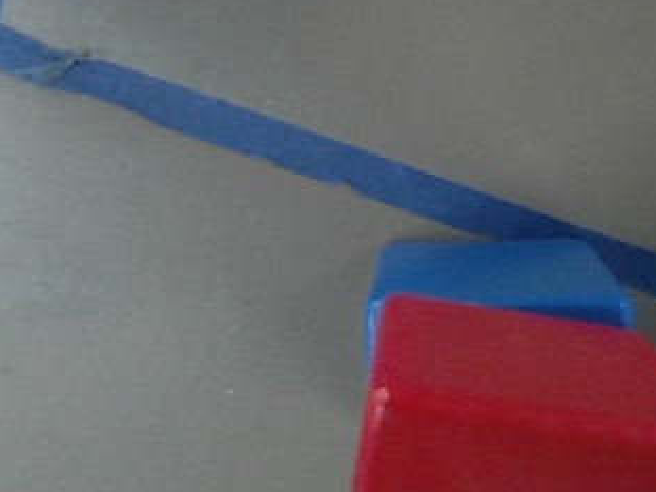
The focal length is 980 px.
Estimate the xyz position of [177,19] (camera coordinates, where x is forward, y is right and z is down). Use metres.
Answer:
(0.217, -0.032, -0.048)

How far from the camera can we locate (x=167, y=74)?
0.220 m

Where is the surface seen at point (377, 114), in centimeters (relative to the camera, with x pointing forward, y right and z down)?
(21.7, 1.1, -2.9)

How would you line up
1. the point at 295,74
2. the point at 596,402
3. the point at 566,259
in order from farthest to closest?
the point at 295,74 → the point at 566,259 → the point at 596,402

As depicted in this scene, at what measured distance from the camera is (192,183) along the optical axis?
0.224 m

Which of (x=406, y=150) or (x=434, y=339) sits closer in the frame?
(x=434, y=339)

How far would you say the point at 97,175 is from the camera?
0.226 metres

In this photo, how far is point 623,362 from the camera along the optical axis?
153 mm

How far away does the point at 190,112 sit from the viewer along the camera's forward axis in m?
0.221

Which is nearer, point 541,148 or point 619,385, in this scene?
point 619,385

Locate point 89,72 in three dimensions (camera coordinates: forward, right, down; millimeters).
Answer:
(221, -51, -37)

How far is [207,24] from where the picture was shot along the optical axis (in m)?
0.216

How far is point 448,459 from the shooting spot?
0.129 metres

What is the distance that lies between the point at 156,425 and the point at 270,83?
0.086 metres

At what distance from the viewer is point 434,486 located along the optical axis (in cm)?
13.0

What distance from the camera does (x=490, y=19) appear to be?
0.689 feet

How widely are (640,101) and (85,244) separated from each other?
0.422ft

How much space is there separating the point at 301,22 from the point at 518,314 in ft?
0.276

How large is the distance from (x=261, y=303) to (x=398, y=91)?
58 millimetres

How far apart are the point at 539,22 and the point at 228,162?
0.245ft

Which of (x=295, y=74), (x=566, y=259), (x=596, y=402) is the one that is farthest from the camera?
(x=295, y=74)

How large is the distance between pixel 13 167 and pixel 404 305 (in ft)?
0.345
